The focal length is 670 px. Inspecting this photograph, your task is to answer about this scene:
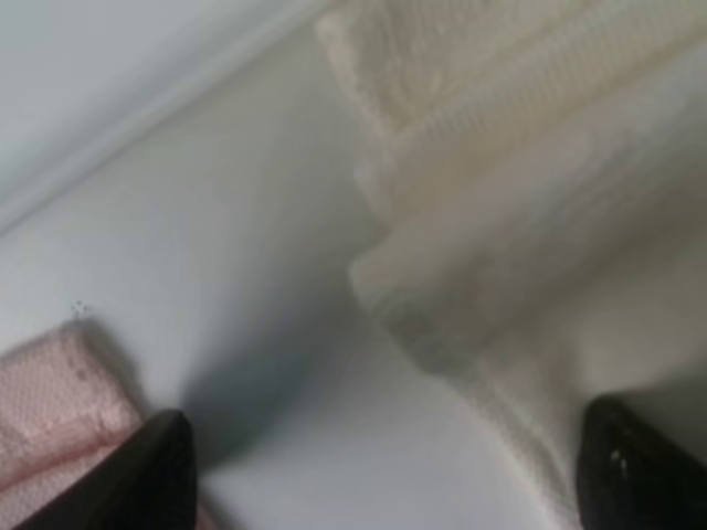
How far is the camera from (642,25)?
0.341 feet

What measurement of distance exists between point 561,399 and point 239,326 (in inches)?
2.35

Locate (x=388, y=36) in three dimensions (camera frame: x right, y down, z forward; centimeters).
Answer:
(0.6, -3.5, 10.5)

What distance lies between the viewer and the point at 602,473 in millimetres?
105

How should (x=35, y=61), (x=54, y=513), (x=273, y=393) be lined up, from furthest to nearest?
1. (x=273, y=393)
2. (x=35, y=61)
3. (x=54, y=513)

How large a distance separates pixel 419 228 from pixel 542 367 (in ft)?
0.111

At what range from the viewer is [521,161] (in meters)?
0.111

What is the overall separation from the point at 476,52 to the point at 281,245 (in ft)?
0.149

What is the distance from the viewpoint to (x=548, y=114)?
0.108 metres

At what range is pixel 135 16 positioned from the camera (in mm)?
99

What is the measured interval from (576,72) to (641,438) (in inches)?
2.20

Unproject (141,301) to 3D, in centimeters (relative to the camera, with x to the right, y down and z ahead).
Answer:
(-3.7, 0.7, 12.0)

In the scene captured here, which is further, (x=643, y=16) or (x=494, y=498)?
(x=494, y=498)

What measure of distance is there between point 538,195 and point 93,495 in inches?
3.09

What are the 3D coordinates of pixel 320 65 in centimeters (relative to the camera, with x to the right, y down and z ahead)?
(-0.5, -3.1, 10.6)

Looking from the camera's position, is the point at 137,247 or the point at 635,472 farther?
the point at 137,247

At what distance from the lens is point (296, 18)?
10.3 cm

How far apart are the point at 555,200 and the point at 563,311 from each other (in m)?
0.021

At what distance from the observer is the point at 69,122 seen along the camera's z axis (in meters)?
0.107

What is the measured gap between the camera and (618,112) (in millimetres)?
107

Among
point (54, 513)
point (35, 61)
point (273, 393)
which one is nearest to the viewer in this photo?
point (54, 513)

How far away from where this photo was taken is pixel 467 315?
0.120 meters
